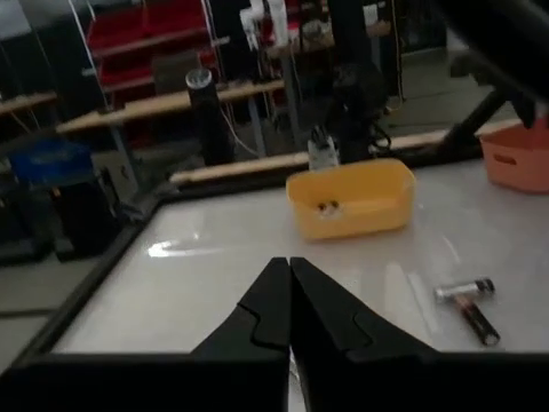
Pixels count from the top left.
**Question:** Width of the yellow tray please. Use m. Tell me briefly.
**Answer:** Maybe 0.142 m.

